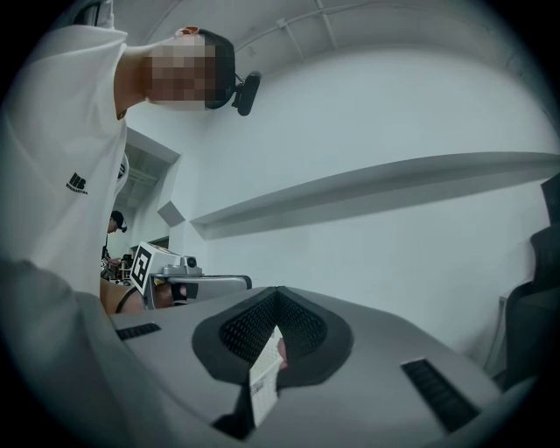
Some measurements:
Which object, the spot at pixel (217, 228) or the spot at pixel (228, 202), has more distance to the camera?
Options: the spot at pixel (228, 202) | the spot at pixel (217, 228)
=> the spot at pixel (217, 228)
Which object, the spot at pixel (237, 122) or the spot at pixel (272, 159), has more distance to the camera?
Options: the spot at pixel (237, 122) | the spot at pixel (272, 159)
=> the spot at pixel (237, 122)
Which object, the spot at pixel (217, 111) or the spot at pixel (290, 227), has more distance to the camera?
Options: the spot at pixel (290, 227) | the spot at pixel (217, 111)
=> the spot at pixel (217, 111)
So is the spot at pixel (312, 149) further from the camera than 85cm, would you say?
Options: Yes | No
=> No
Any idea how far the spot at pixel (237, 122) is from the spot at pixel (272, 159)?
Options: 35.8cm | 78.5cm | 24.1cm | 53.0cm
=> 78.5cm
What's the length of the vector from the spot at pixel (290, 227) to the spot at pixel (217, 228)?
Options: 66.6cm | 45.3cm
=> 66.6cm
